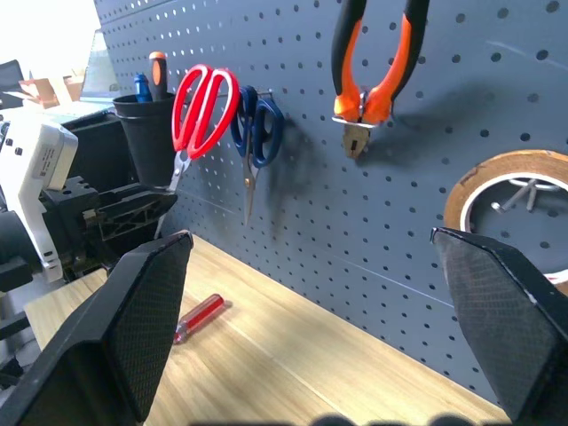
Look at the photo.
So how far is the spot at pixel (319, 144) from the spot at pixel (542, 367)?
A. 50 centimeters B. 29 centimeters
B
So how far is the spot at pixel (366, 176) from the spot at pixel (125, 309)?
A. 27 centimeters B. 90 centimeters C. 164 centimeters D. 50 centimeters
A
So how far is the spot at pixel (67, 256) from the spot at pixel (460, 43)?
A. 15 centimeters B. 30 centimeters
B
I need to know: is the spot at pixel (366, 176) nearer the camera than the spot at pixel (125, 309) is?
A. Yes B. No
B
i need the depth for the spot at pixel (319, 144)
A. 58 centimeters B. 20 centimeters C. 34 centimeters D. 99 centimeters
C
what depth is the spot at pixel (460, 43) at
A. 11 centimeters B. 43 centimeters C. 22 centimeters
C
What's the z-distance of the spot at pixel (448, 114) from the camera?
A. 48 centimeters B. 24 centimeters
B
